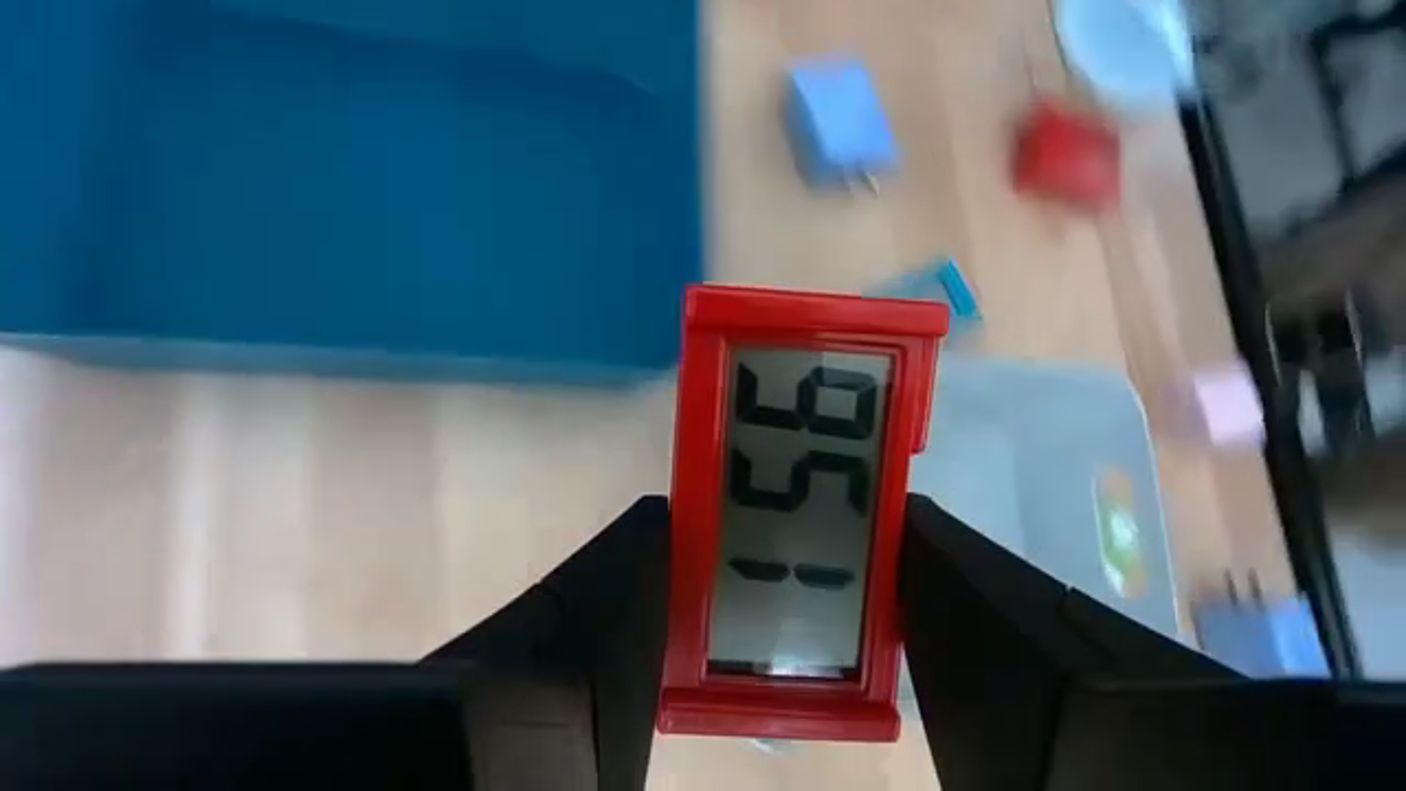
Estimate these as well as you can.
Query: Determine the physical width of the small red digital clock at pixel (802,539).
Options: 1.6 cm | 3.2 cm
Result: 3.2 cm
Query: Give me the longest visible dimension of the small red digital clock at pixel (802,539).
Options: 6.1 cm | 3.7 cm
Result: 6.1 cm
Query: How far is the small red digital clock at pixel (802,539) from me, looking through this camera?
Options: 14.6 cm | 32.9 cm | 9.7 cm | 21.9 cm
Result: 9.7 cm
